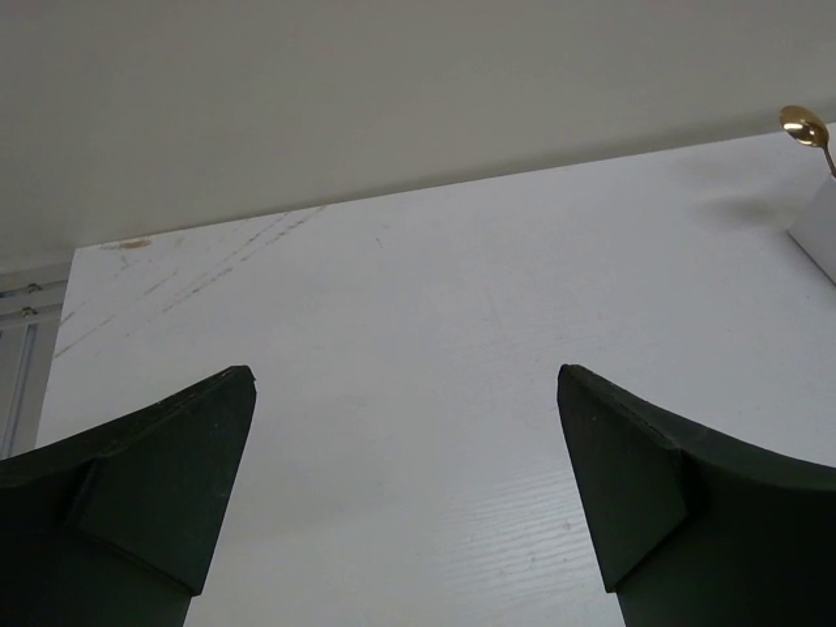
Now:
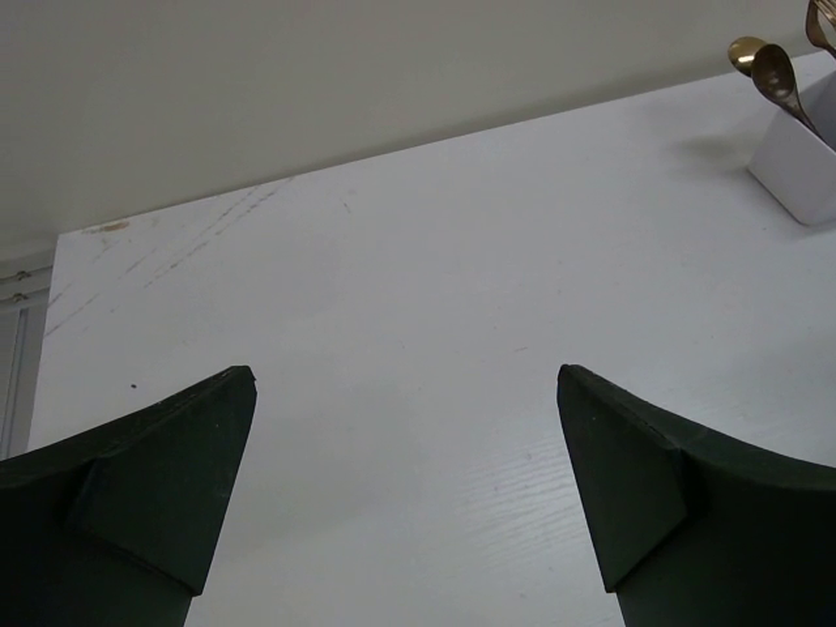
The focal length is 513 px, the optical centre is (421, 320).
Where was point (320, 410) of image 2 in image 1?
[347, 460]
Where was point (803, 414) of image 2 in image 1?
out of view
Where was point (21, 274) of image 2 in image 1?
[32, 287]
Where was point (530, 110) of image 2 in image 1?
[569, 156]
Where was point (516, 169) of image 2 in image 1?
[554, 215]
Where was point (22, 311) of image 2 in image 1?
[30, 327]
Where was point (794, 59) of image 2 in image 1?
[829, 125]
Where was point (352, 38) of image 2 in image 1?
[402, 73]
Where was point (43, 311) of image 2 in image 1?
[54, 329]
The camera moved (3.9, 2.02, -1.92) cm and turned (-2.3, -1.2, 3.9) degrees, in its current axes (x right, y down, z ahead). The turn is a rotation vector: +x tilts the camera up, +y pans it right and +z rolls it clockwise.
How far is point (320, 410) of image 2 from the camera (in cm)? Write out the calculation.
Same point in image 1: (347, 460)
Lens distortion: small
With the camera's turn undone = (347, 460) rotated by (2.3, 1.2, -3.9) degrees = (367, 442)
Disparity in x = 367 − 320 = 47 px
Pixels from centre = 367 − 421 = -54 px
Depth = (focal length × move right − pixels from centre × move ahead) ÷ disparity = (513 × 3.9 − (-54) × (-1.92)) ÷ 47 = (2000.7 − 103.68) ÷ 47 = 1897.02 ÷ 47 = 40.4 cm
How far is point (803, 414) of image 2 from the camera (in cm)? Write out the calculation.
Same point in image 1: out of view, so can't triangulate
Depth ≈ 37.2 cm
